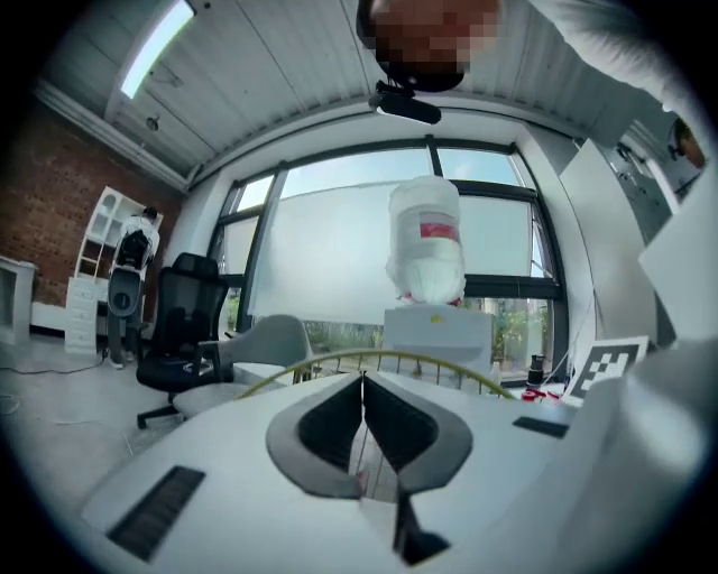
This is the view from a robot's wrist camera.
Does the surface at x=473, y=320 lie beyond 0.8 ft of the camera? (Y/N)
Y.
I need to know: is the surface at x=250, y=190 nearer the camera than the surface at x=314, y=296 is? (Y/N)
N.
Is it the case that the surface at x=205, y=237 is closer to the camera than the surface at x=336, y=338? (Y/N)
N.
